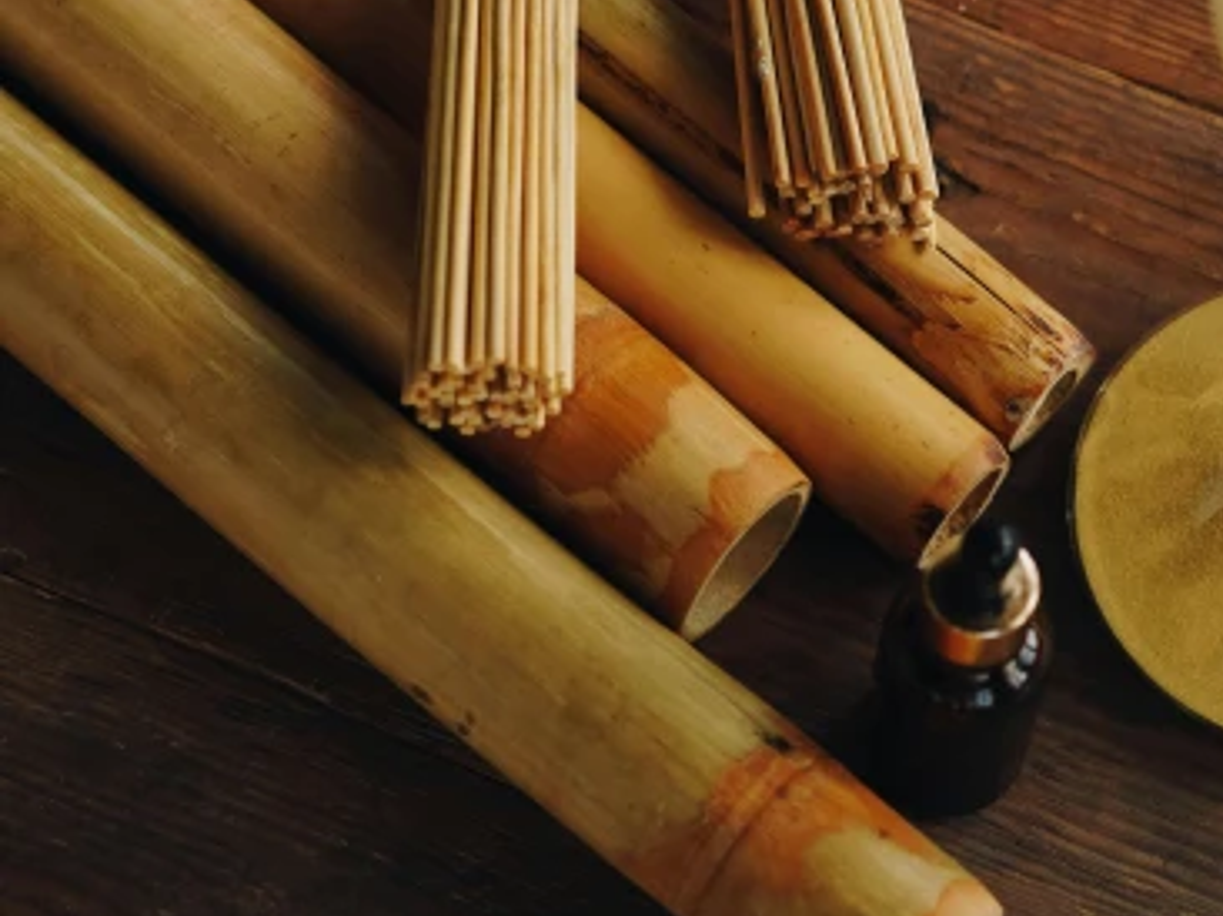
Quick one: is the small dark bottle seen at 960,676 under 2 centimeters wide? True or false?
false
